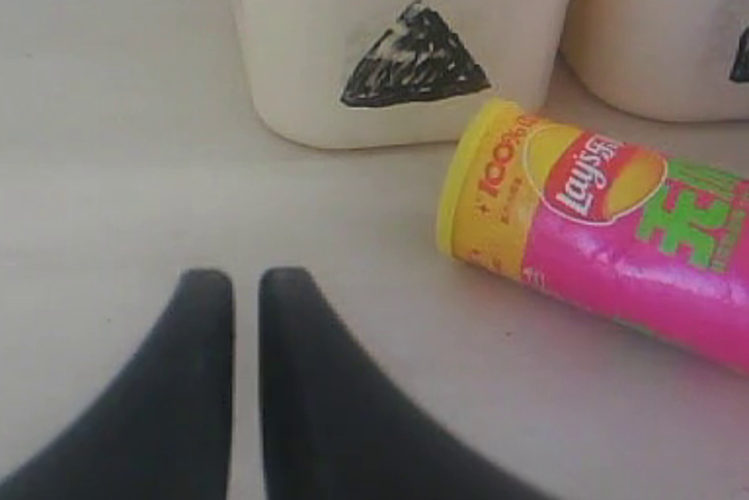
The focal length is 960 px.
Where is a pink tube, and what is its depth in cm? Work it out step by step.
Location: (691, 266)
Opposite edges: (649, 330), (712, 168)
Span in the image = √((712 - 649)² + (330 - 168)²) = 174 px
Real span ≈ 6.1 cm
Depth = focal length × real span / span in the image = 960 × 6.1 / 174 = 33.7 cm
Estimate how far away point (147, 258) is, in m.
0.423
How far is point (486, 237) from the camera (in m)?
0.355
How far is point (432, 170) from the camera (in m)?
0.477
